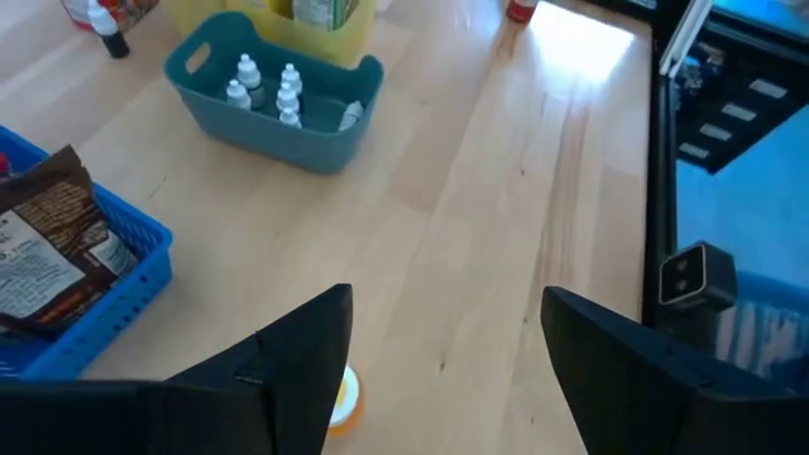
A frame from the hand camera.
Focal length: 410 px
Which way should a virtual pan shift the view, right or left, so that the blue basket at (60, 355) drifts toward the edge?
right
Is the blue basket at (60, 355) most distant from the left or right edge of the photo?
right
